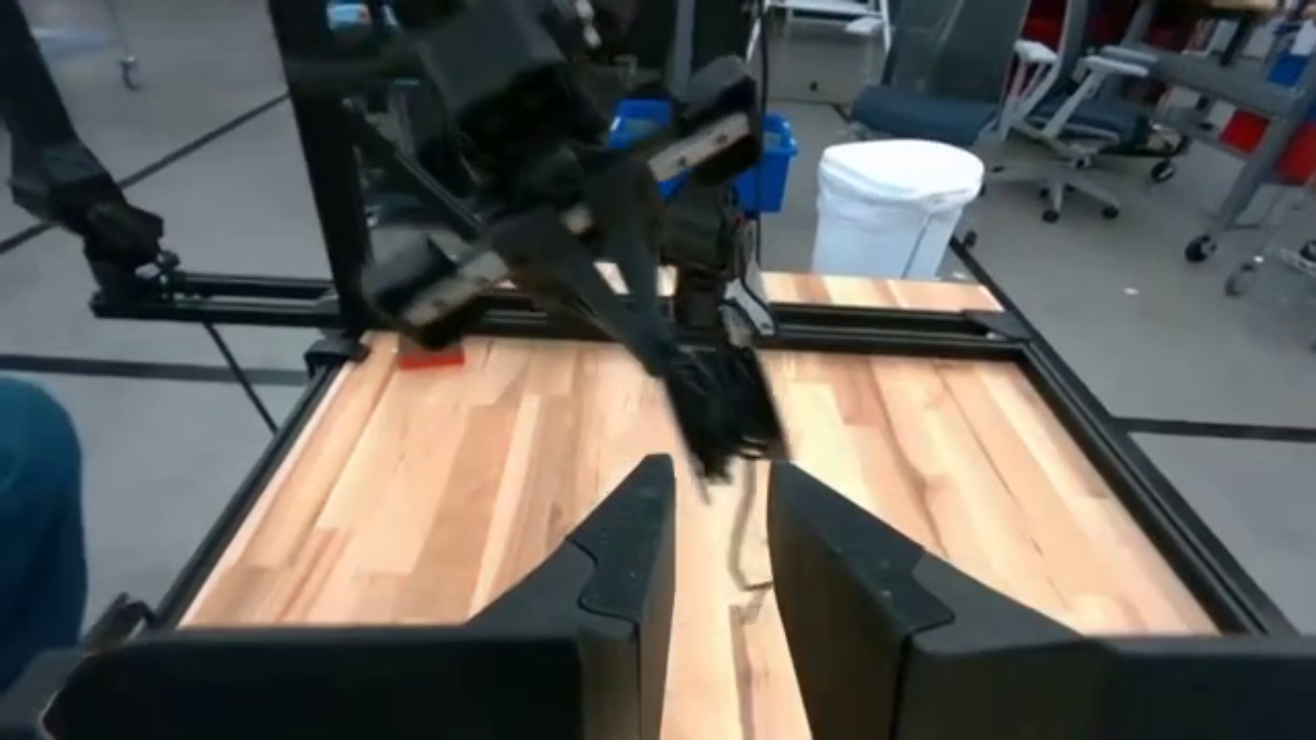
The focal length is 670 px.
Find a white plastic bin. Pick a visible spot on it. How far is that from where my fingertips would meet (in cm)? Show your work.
Where the fingertips would meet: at (726, 486), depth ≈ 10.9 cm
White plastic bin: at (897, 183), depth ≈ 167.5 cm
Forward = object depth − fingertip depth = 167.5 − 10.9 = 156.6 cm
Right of the fingertips ≈ 58.7 cm
Down from the fingertips ≈ -49.8 cm
Total distance = √(forward² + right² + down²) = √(156.6² + 58.7² + (-49.8)²) = 174.5 cm
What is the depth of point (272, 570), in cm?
46.4
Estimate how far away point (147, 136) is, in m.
3.103
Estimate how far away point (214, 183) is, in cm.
277.4
